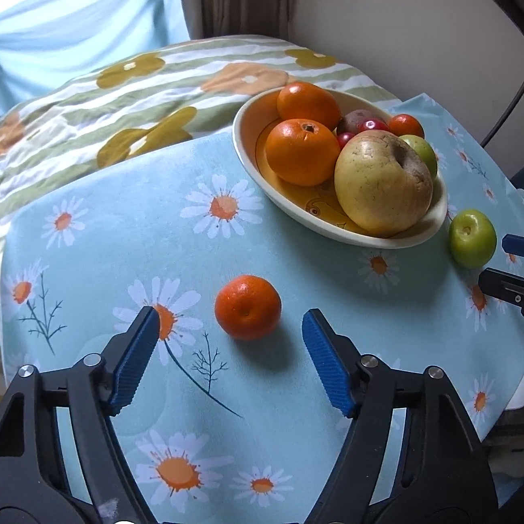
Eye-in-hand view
Q: Any idea how wide the small mandarin at (248, 307) is?
1) 3 cm
2) 6 cm
A: 1
Q: Figure out whether the cream bowl at (246, 145) or the large yellow-brown pear at (383, 184) is nearer the camera.
1) the cream bowl
2) the large yellow-brown pear
A: 2
Q: please estimate depth for the flowered quilt at (32, 133)
1) 56 cm
2) 97 cm
A: 1
